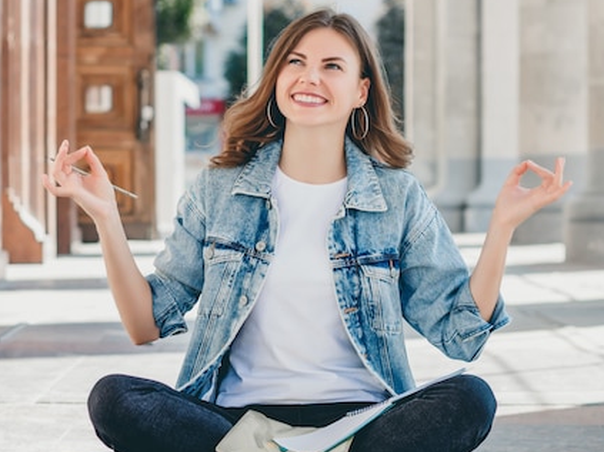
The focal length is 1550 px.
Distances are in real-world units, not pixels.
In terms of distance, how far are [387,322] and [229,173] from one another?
614mm

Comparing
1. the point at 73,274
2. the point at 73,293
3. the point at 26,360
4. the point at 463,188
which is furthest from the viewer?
the point at 463,188

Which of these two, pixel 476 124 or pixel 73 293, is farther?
pixel 476 124

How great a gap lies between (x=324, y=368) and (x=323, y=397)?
8 centimetres

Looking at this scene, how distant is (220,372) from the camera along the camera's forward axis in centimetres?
415

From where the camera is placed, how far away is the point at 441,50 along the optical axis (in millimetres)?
26590

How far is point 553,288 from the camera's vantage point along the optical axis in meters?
12.7

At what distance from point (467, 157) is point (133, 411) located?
2235 cm

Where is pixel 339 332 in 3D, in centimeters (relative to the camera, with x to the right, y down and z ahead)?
(10, 28, 405)

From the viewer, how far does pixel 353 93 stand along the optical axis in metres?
4.15

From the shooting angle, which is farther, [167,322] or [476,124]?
[476,124]

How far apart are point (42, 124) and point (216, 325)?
1249 centimetres

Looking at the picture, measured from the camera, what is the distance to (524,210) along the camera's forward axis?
3823mm

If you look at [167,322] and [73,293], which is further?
[73,293]

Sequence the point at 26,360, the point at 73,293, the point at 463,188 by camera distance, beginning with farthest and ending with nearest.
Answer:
the point at 463,188
the point at 73,293
the point at 26,360

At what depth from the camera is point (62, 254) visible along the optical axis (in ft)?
57.9

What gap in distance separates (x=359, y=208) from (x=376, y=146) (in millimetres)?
286

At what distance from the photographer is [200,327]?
407 centimetres

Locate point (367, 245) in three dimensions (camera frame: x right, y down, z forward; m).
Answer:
(0.17, 0.05, 4.06)

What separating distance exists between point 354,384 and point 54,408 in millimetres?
2164

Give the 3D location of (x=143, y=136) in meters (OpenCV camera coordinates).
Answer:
(-1.99, -1.13, 19.45)

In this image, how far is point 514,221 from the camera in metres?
3.83

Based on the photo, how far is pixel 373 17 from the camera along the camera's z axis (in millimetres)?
70059
